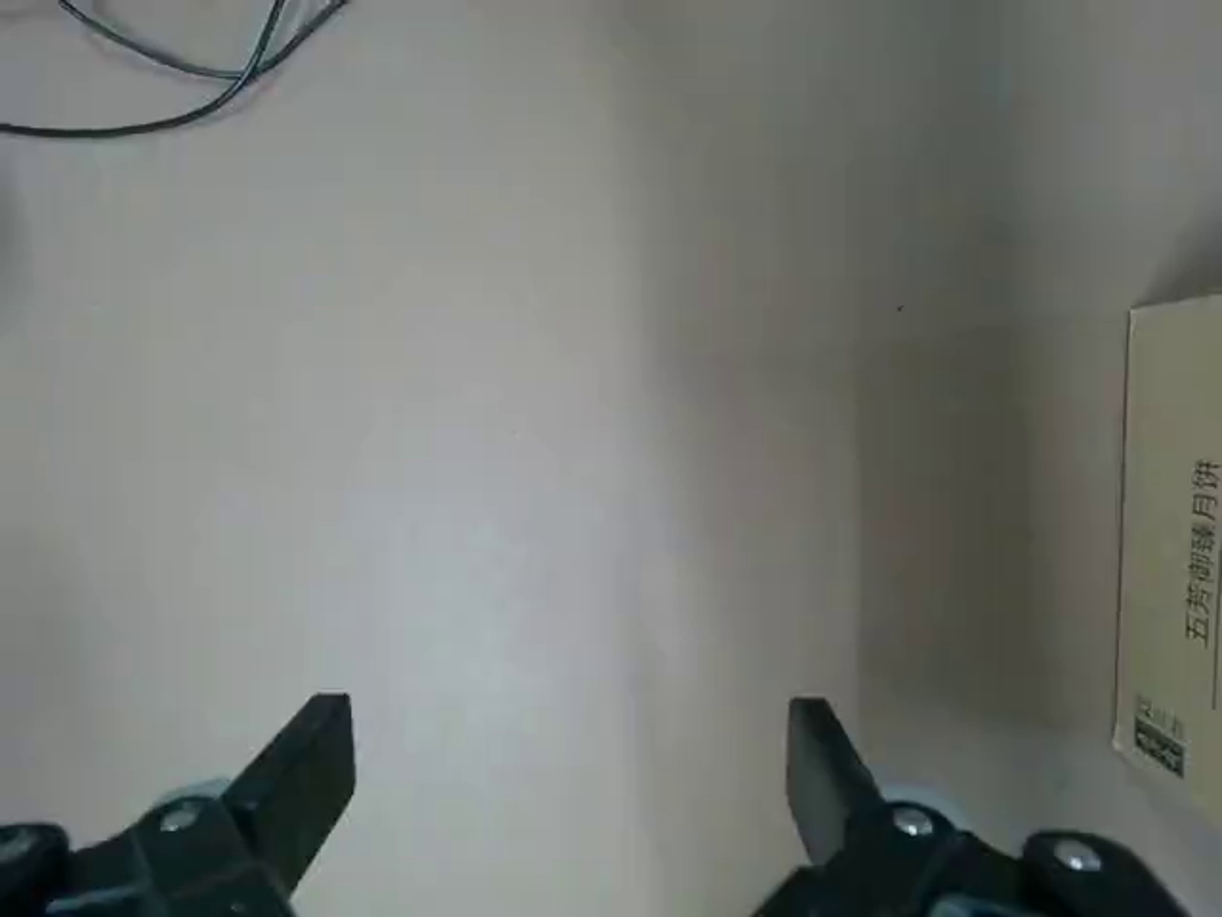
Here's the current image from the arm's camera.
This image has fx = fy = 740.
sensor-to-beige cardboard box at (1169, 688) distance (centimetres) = 50
